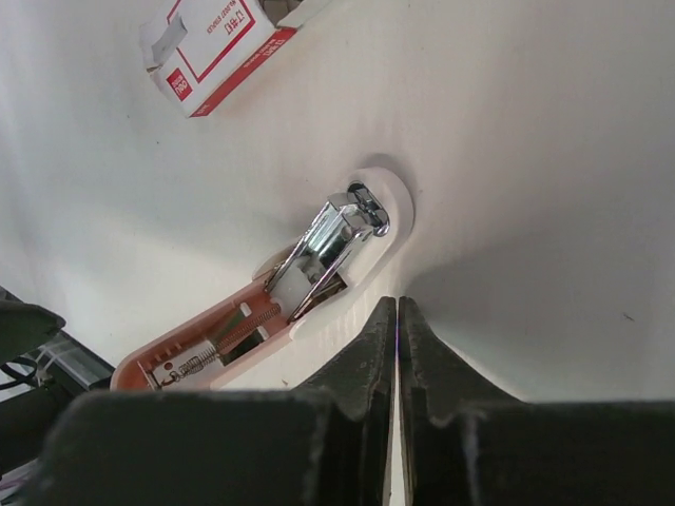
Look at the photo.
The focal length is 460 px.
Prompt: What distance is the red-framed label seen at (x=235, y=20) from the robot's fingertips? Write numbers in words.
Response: Four inches

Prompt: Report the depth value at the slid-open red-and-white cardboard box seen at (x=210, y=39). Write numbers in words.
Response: Six inches

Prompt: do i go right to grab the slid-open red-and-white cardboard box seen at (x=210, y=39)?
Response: No

